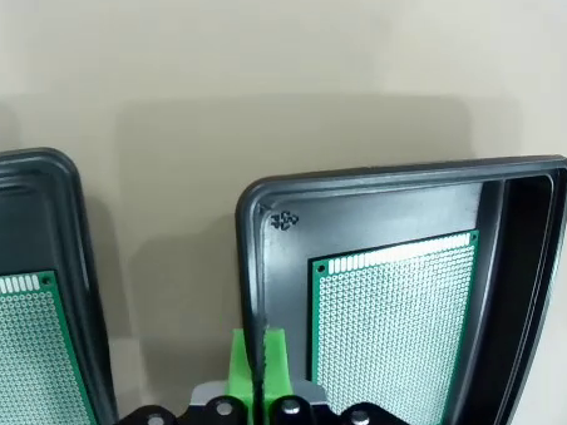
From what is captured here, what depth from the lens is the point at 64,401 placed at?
0.498ft

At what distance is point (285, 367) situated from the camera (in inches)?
4.89

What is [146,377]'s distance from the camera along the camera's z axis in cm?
16.3

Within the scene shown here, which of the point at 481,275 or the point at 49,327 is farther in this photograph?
the point at 481,275

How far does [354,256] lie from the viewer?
0.513 feet

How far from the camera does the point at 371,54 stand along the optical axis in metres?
0.158

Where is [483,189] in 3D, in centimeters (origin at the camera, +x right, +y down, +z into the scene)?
(7.9, -0.9, 16.6)

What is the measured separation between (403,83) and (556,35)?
4.09 inches

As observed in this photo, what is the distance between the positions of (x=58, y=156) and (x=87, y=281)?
0.036 metres

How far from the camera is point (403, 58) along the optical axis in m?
0.163

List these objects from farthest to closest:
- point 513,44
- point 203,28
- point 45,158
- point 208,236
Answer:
point 513,44, point 208,236, point 203,28, point 45,158

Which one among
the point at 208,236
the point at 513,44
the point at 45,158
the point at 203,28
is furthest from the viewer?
the point at 513,44

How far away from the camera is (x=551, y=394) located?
0.912 feet

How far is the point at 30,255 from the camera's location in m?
0.133

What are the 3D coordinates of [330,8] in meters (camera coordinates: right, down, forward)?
(0.017, -0.072, 0.149)

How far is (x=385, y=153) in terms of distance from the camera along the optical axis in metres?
0.171

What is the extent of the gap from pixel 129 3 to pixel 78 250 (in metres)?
0.078

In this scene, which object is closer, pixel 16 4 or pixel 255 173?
pixel 16 4

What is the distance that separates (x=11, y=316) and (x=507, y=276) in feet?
0.633

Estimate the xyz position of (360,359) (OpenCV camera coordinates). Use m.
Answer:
(0.031, 0.058, 0.170)

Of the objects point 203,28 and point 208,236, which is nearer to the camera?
point 203,28

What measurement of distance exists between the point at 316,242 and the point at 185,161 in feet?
0.170

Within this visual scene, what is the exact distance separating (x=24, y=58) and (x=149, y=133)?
1.92 inches
